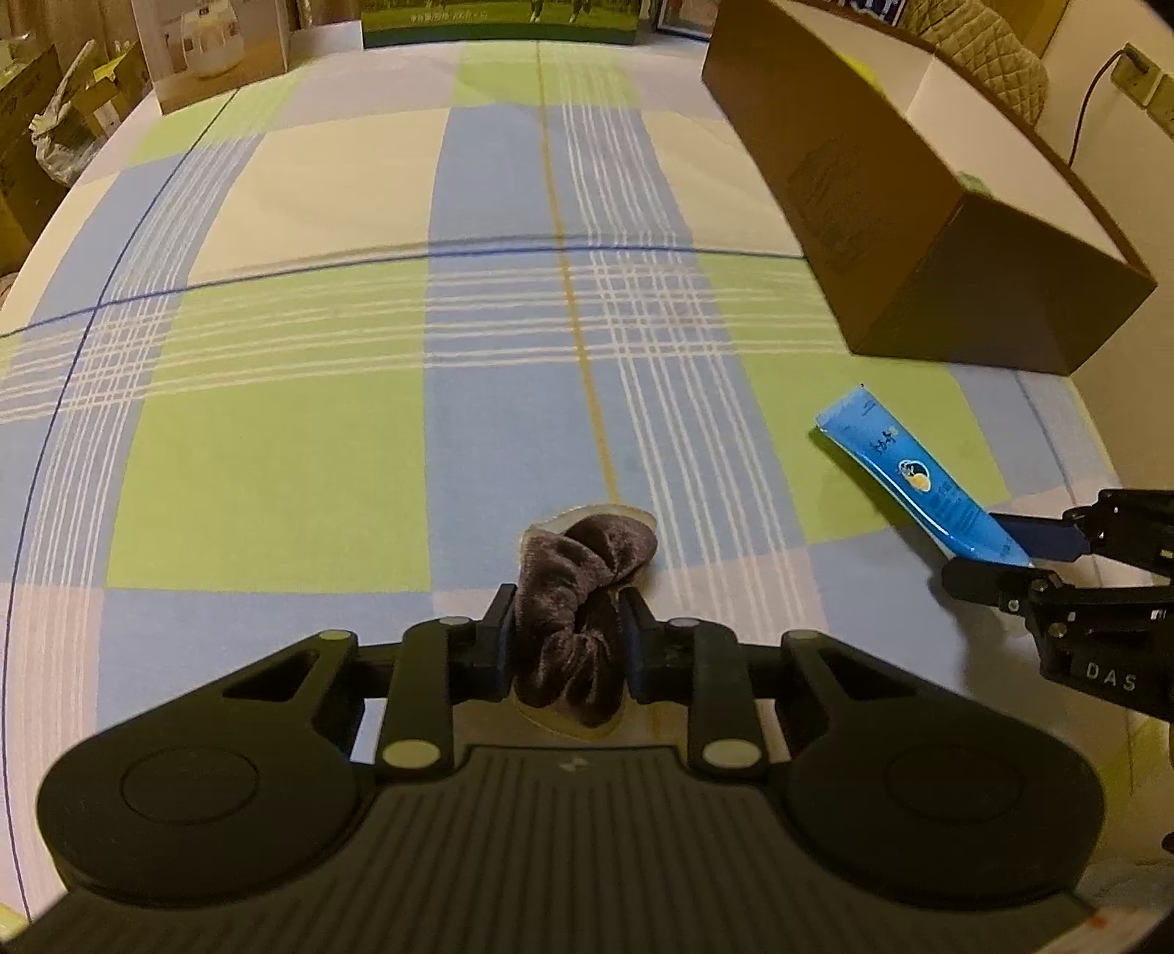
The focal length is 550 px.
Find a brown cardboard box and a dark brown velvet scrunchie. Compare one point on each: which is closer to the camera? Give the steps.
Brown cardboard box: at (927, 266), depth ~ 20.0 cm
Dark brown velvet scrunchie: at (569, 647), depth ~ 12.7 cm
Depths: 12.7 < 20.0
Answer: dark brown velvet scrunchie
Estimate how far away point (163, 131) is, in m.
0.32
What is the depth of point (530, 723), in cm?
16.0
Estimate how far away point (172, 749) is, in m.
0.05
